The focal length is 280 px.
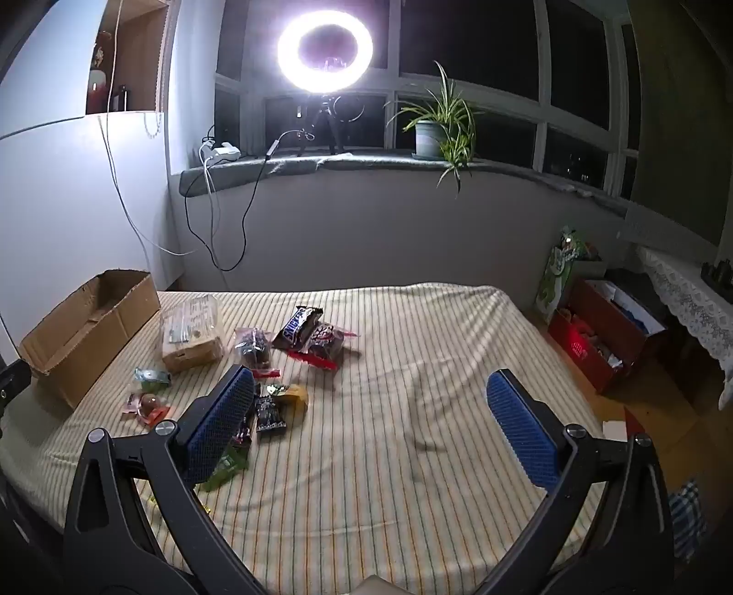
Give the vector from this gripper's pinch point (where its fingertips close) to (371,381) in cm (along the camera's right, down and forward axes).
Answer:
(0.2, 6.1, 15.9)

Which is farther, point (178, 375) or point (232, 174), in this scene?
point (232, 174)

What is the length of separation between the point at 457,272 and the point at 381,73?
3.550ft

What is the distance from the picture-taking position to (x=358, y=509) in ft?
0.543

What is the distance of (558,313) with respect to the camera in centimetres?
73.4

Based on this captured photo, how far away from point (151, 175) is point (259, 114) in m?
0.871

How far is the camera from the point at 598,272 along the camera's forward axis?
0.693m

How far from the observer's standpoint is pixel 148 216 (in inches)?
22.73

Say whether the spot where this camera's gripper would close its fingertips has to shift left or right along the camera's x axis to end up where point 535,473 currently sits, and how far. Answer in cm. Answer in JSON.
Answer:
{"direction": "right", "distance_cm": 4.7}

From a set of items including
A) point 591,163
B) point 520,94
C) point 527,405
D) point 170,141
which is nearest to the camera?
point 527,405

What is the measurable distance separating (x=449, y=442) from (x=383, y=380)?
0.325 ft

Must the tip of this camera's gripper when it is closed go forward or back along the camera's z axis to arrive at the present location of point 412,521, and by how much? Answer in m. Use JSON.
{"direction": "forward", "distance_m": 0.027}

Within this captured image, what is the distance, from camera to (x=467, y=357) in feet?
1.056

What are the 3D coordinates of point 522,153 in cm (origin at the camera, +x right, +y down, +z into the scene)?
(89.3, -79.2, 133.0)

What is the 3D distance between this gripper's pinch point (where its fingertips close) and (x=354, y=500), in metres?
0.133

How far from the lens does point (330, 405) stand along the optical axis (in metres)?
0.259

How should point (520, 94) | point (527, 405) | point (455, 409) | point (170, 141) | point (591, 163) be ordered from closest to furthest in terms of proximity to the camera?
point (527, 405)
point (455, 409)
point (170, 141)
point (520, 94)
point (591, 163)

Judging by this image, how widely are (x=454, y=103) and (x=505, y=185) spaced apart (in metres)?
0.266

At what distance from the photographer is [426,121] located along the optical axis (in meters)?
0.644

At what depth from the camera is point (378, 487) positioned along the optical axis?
0.601ft

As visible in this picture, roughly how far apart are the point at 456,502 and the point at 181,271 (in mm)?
925

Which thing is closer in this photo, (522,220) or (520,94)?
(522,220)

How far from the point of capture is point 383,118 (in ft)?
4.134

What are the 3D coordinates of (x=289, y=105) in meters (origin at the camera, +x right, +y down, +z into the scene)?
(-0.415, -0.964, 1.215)

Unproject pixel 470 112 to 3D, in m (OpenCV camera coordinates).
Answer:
(0.268, -0.465, 0.603)

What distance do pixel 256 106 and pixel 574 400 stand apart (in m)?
1.630

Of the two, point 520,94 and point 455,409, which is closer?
point 455,409
